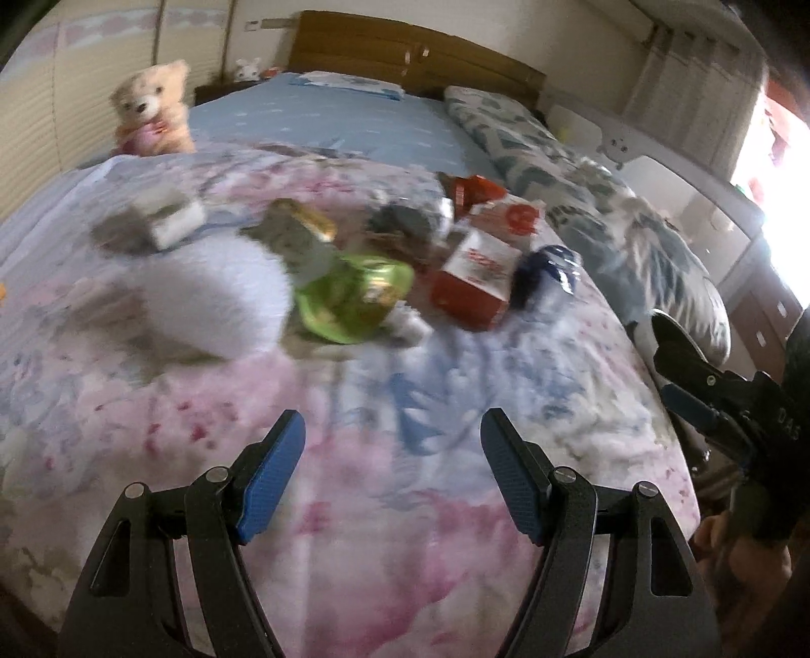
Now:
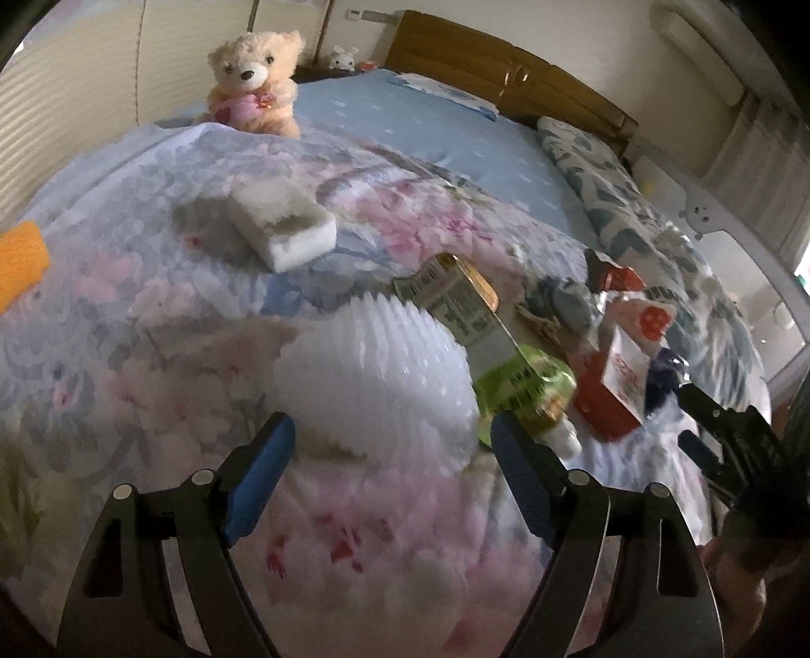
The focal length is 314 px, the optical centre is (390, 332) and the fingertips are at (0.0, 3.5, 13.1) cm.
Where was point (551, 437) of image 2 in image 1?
[389, 322]
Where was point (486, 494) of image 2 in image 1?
[324, 377]
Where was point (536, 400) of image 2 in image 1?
[361, 289]
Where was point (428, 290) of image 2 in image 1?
[267, 231]
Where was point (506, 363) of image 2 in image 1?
[332, 267]
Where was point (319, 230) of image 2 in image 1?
[187, 210]
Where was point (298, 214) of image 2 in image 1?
[171, 203]
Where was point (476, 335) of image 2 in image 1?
[307, 254]
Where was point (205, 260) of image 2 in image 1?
[114, 257]
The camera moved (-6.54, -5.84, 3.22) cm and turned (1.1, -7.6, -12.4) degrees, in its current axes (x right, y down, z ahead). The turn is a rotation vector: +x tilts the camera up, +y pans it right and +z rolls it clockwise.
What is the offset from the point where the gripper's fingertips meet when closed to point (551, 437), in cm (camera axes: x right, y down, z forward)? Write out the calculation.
In image 1: (389, 322)
Lens distortion: too large to triangulate
Estimated depth ~ 15.3 cm
Right of the camera ~ 9.1 cm
Down from the camera ~ 5.9 cm
From the fingertips = (right, down, depth) - fingertips = (9.1, 5.9, 15.3) - (0.0, 3.5, 13.1) = (9.1, 2.4, 2.2) cm
Between the fingers? no
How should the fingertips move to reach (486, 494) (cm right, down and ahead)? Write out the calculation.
In image 1: (324, 377)
Lens distortion: too large to triangulate
Estimated depth ~ 13.6 cm
Right of the camera ~ 4.8 cm
Down from the camera ~ 8.1 cm
From the fingertips = (right, down, depth) - fingertips = (4.8, 8.1, 13.6) - (0.0, 3.5, 13.1) = (4.8, 4.6, 0.5) cm
Between the fingers? no
